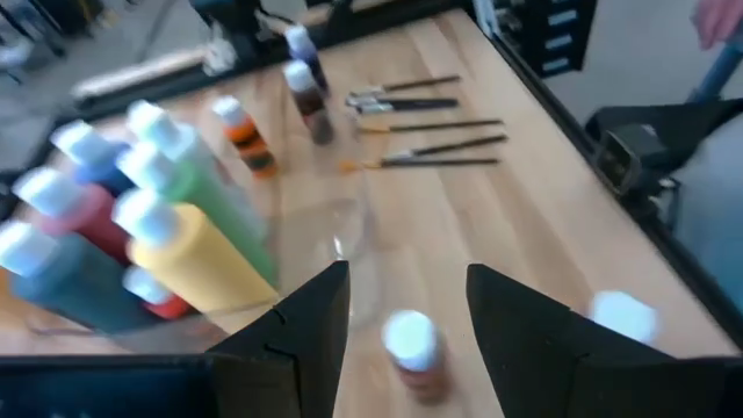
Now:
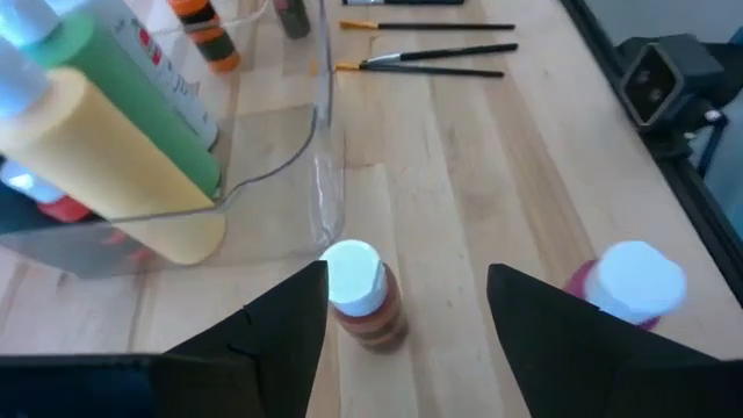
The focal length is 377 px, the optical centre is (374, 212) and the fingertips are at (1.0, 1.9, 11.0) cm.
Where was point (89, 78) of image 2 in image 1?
[202, 210]
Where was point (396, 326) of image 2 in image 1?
[444, 382]
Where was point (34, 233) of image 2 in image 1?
[146, 331]
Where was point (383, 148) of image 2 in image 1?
[409, 232]
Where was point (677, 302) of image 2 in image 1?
[651, 335]
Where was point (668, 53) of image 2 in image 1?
[623, 141]
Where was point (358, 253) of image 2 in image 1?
[414, 321]
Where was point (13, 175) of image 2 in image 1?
[139, 284]
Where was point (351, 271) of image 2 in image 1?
[406, 333]
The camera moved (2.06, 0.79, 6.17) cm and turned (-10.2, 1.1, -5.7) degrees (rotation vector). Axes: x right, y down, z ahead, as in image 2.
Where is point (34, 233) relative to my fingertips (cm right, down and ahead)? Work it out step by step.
Same point in image 1: (146, 331)
Lens distortion: small
With the camera's turn undone = (146, 331) rotated by (10.2, -1.1, 5.7) degrees = (137, 239)
Disparity in x = 137 - 34 = 103 px
Pixels from centre = 137 - 374 = -237 px
Depth = (focal length * move right - pixels from centre * move ahead) / disparity = (377 * 2.06 - (-237) * 6.17) / 103 = (776.62 - (-1462.29)) / 103 = 2238.91 / 103 = 21.7 cm
Right of the camera ≈ -19.9 cm
Down from the camera ≈ 1.3 cm
From the fingertips = (right, down, depth) - fingertips = (-19.9, 1.3, 21.7) - (1.0, 1.9, 11.0) = (-20.9, -0.6, 10.7) cm
Between the fingers? no
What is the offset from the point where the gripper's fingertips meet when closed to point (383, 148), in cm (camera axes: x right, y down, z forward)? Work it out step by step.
Same point in image 1: (409, 232)
Lens distortion: small
With the camera's turn undone = (409, 232) rotated by (10.2, -1.1, 5.7) degrees = (403, 168)
Disparity in x = 403 - 383 = 20 px
Pixels from centre = 403 - 374 = 29 px
Depth = (focal length * move right - pixels from centre * move ahead) / disparity = (377 * 2.06 - 29 * 6.17) / 20 = (776.62 - 178.93) / 20 = 597.69 / 20 = 29.9 cm
Right of the camera = (x - centre x) * depth / focal length = (383 - 374) * 29.9 / 377 = 0.7 cm
Down from the camera = (y - centre y) * depth / focal length = (148 - 212) * 29.9 / 377 = -5.1 cm
From the fingertips = (right, down, depth) - fingertips = (0.7, -5.1, 29.9) - (1.0, 1.9, 11.0) = (-0.3, -7.0, 18.9) cm
Between the fingers? no
